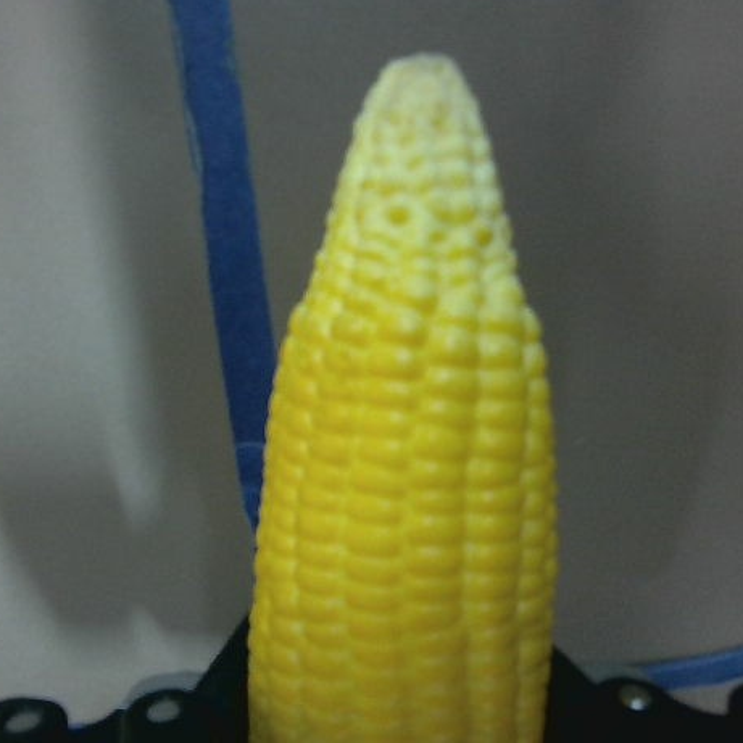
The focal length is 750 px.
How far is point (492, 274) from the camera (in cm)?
9.6
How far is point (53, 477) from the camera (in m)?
0.15
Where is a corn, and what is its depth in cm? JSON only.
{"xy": [406, 534], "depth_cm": 9.5}
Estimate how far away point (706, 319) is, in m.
0.14
